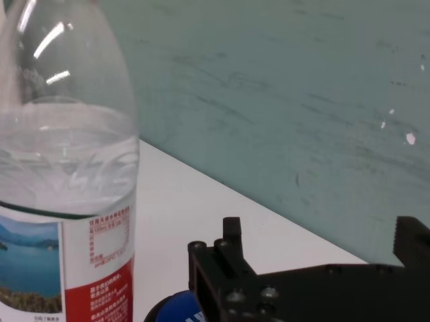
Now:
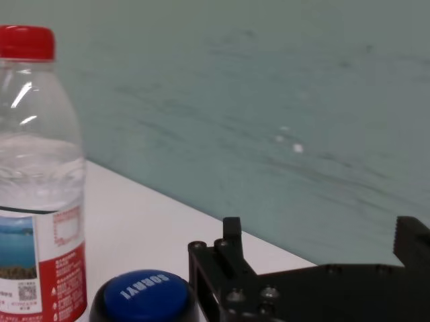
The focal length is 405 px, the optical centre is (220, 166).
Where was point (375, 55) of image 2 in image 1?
out of view
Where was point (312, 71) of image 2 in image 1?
out of view
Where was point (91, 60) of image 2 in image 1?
[146, 29]
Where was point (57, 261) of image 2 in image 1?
[93, 289]
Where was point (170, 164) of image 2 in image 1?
[231, 151]
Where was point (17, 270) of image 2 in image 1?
[34, 298]
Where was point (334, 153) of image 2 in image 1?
out of view
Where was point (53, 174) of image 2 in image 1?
[91, 160]
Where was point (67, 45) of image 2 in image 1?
[120, 13]
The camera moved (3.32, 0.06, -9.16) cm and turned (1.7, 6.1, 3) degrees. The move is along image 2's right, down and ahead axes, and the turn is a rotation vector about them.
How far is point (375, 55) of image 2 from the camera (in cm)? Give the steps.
In image 1: out of view, so can't triangulate
Estimated depth ≈ 37.0 cm
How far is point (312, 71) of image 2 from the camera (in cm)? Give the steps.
In image 1: out of view, so can't triangulate
Estimated depth ≈ 41.7 cm
